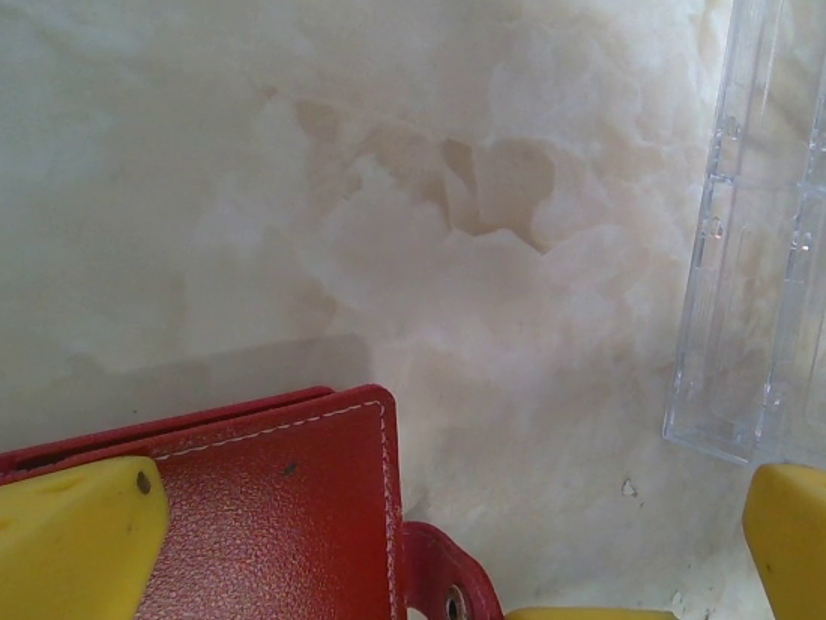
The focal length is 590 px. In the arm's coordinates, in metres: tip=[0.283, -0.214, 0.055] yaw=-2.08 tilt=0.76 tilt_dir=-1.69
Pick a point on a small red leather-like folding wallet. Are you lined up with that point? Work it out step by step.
Small red leather-like folding wallet: at (289, 535)
Spot straight below the gripper: (358, 429)
Offset right in the picture ≈ -0.015 m
Offset up in the picture ≈ -0.015 m
Picture right, in the arm's axes = (cos(yaw), sin(yaw)) = (cos(-2.08), sin(-2.08)) = (-0.487, -0.873)
Picture up, in the arm's axes = (-sin(yaw), cos(yaw)) = (0.873, -0.487)
Move = offset right × picture right + offset up × picture up = -0.015 × (-0.487, -0.873) + (-0.015) × (0.873, -0.487) = (-0.006, 0.020) m
New position = tip + move = (0.283, -0.214) + (-0.006, 0.020) = (0.277, -0.194) m
Distance to move = √((-0.006)² + 0.020²) = 0.021 m
Lined up (within 0.02 m)? 0.021 ≥ 0.02, so no
